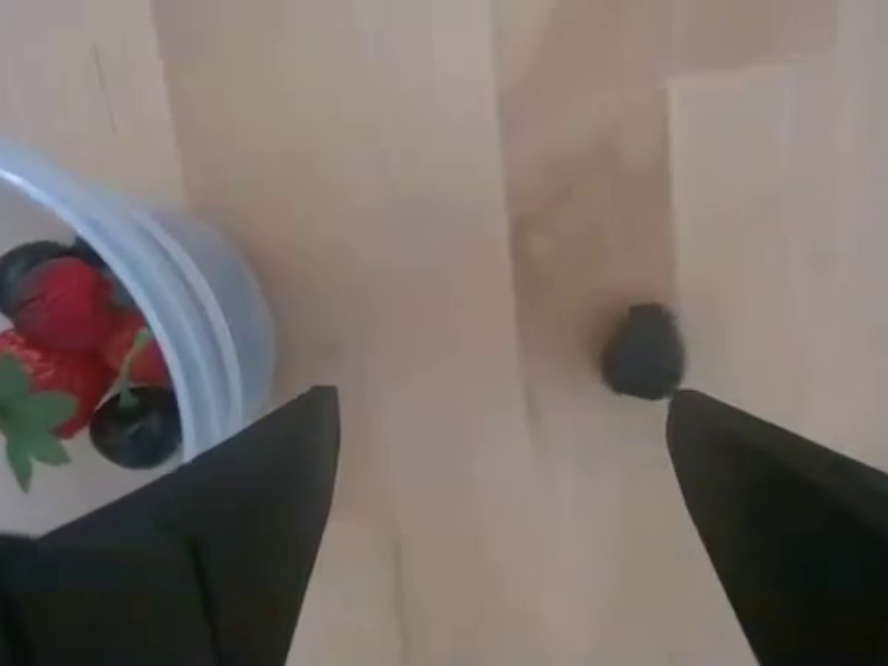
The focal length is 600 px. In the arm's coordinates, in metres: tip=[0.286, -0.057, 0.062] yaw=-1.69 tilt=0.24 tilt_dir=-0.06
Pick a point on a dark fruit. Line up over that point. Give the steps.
Dark fruit: at (644, 352)
Spot straight below the gripper: (481, 364)
Error right in the picture ≈ 0.048 m
Error up in the picture ≈ 0.005 m
Picture right, in the arm's axes = (cos(yaw), sin(yaw)) = (cos(-1.69), sin(-1.69)) = (-0.119, -0.993)
Picture up, in the arm's axes = (-sin(yaw), cos(yaw)) = (0.993, -0.119)
Move = error right * picture right + error up * picture up = 0.048 * (-0.119, -0.993) + 0.005 * (0.993, -0.119) = (-0.001, -0.048) m
Goal = tip + move = (0.286, -0.057) + (-0.001, -0.048) = (0.285, -0.105) m
Length of the move = sqrt((-0.001)^2 + (-0.048)^2) = 0.048 m
Lined up before the move (within 0.02 m)? 0.048 >= 0.02, so no
